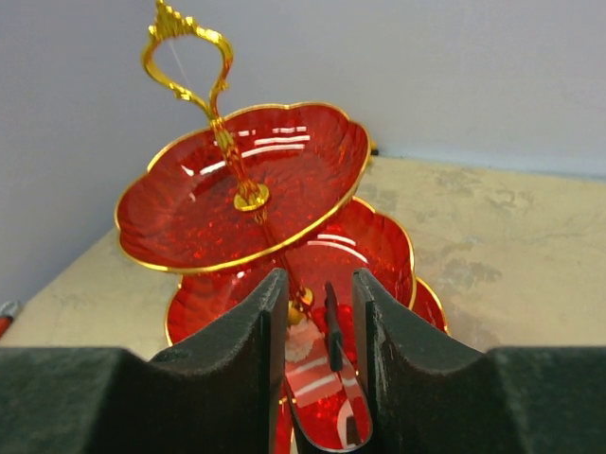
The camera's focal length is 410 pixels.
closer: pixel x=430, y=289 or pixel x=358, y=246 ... pixel x=358, y=246
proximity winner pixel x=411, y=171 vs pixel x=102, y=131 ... pixel x=411, y=171
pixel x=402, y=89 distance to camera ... 0.596 metres
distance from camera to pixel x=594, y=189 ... 0.483 metres
